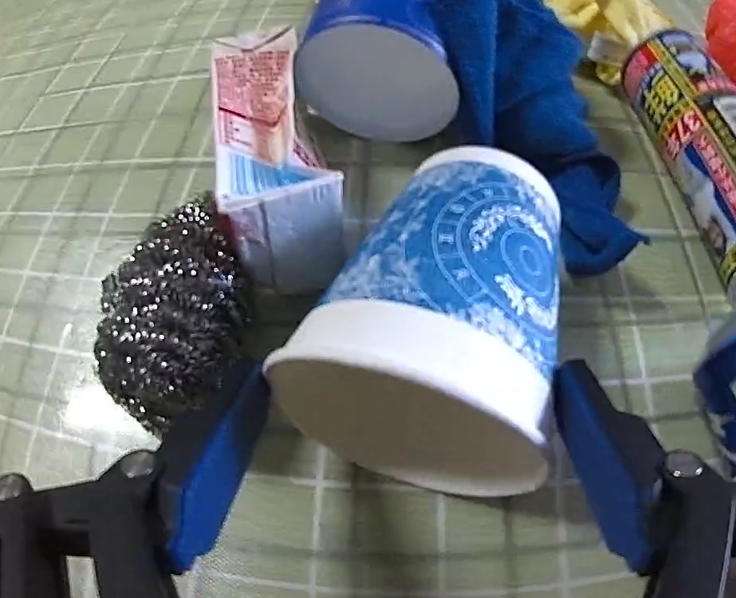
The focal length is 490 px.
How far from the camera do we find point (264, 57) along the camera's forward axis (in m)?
0.17

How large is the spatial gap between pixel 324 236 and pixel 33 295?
13.6 centimetres

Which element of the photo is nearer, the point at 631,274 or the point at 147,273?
the point at 147,273

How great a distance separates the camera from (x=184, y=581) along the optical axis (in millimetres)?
122

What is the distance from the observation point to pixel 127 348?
0.390ft

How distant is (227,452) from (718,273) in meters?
0.18

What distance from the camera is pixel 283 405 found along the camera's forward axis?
0.12 meters

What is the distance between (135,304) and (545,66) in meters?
0.17

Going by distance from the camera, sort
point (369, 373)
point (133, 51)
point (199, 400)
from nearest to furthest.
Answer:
point (369, 373), point (199, 400), point (133, 51)

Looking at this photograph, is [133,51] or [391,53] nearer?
[391,53]

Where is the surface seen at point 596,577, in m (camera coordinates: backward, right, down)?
(-0.117, 0.065, 0.086)

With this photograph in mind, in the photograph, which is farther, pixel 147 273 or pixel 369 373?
pixel 147 273

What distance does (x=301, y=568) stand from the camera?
0.12 m

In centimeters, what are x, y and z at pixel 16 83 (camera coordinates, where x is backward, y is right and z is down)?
(-26.0, -26.1, -14.4)

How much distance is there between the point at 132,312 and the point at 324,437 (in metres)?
0.06

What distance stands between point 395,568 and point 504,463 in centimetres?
5.0

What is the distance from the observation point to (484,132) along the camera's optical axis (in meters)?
0.17

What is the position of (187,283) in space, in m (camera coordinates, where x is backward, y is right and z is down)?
(-0.128, -0.050, -0.003)

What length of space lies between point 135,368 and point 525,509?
116 millimetres

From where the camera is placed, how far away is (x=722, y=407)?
0.11 meters

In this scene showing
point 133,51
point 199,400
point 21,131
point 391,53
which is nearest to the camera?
point 199,400

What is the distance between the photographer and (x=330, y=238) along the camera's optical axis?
143 millimetres

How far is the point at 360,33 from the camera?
0.15m
